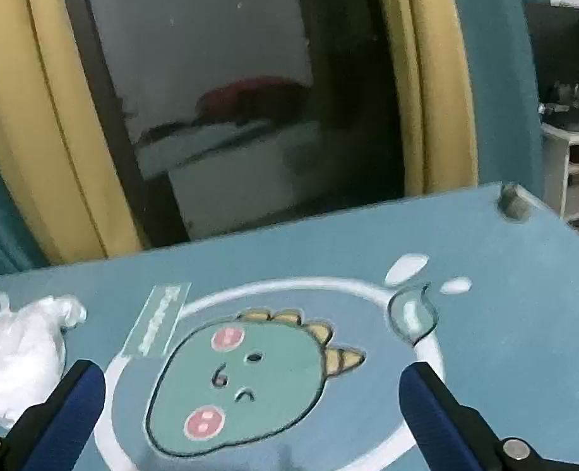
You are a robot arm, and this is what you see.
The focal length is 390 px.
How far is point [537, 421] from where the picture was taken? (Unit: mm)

Its depth is about 214 mm.

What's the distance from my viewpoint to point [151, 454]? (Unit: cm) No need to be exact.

I'd say 27 cm.

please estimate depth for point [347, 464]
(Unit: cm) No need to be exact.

Maybe 23 cm.

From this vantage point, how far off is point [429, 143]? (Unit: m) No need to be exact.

Estimated at 0.84 m.

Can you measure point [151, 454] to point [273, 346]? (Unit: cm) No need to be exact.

~16 cm

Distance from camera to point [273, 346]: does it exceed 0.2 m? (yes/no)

Yes

